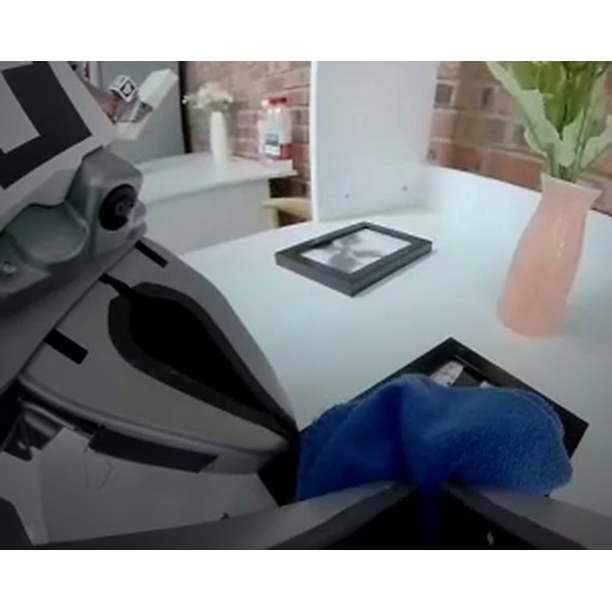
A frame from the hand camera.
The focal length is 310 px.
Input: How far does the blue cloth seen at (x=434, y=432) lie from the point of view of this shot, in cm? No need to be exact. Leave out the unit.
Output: 10
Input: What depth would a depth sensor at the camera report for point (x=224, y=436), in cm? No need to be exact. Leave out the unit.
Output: 12
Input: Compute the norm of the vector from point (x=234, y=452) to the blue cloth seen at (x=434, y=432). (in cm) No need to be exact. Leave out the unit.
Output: 8
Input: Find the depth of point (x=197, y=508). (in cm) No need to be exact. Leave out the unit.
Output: 14
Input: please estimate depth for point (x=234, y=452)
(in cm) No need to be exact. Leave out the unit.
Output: 12
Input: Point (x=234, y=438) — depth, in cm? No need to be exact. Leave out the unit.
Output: 12
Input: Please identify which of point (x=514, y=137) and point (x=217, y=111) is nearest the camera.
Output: point (x=514, y=137)
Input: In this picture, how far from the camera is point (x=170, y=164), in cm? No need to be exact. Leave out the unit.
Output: 150
